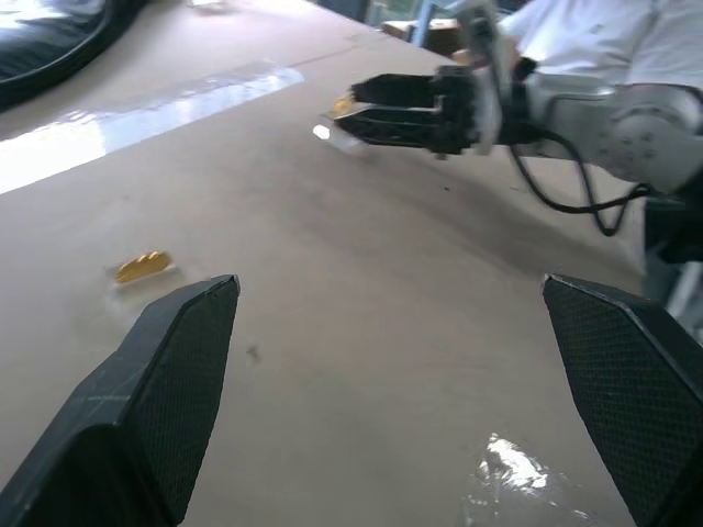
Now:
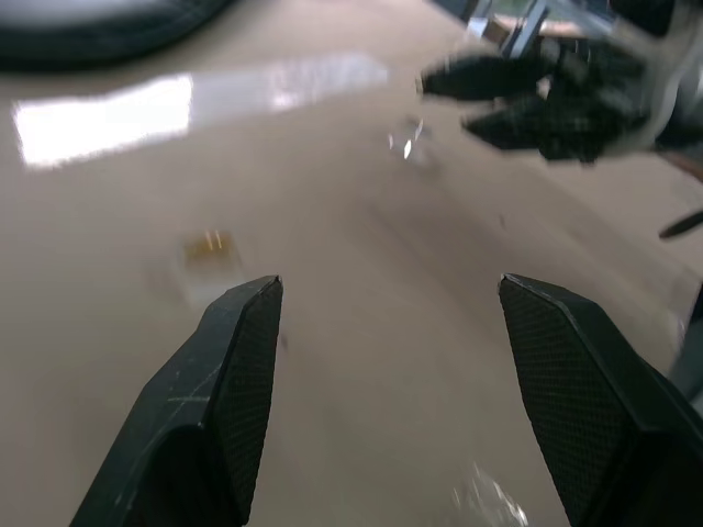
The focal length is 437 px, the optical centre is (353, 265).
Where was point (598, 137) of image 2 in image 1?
moved
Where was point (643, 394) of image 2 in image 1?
on the gripper
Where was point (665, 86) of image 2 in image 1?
moved
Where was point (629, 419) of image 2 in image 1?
on the gripper
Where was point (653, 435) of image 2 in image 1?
on the gripper
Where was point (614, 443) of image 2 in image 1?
on the gripper
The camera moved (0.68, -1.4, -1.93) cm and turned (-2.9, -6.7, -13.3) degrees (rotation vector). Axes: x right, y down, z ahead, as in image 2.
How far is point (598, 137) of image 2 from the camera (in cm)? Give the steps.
Match in image 1: it moved, so can't triangulate
Depth by eye ≈ 24.9 cm
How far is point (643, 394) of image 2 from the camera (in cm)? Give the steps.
Match in image 1: it moves with the camera, so can't triangulate
Depth by eye ≈ 6.0 cm
